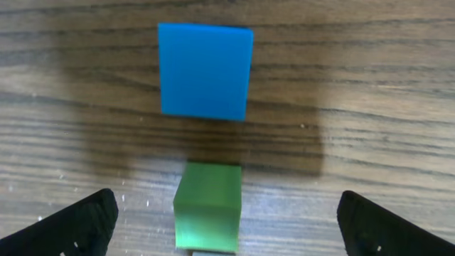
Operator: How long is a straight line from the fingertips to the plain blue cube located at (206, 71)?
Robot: 5.7 cm
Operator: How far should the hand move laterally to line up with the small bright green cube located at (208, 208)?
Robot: 0.7 cm left
